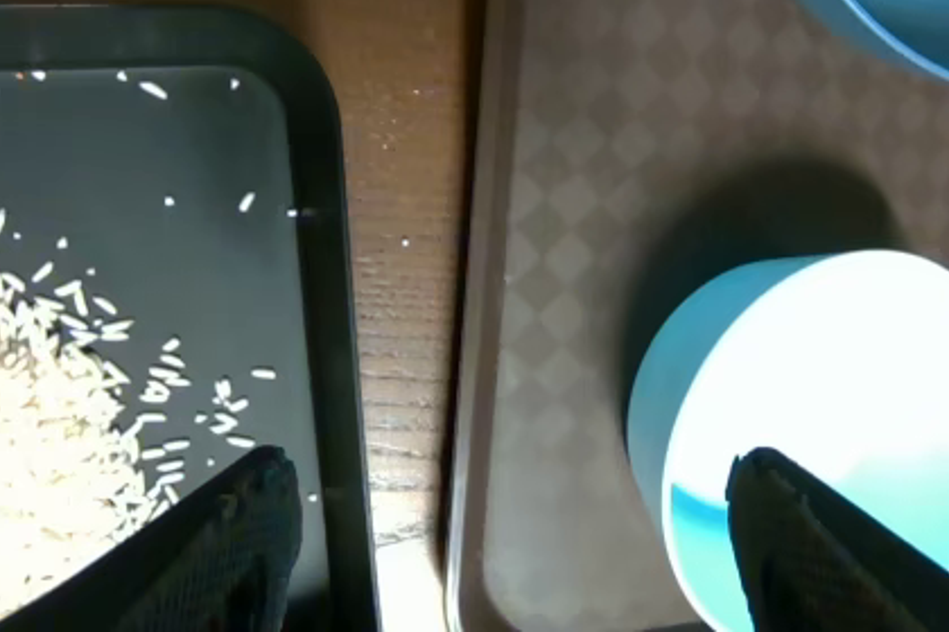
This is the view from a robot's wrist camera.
> which way to nudge the arm for the bowl at 830,360, left or right
right
> Along the gripper's pointing direction, how far is the fingertip plane from the bowl at 830,360?
13.1 cm
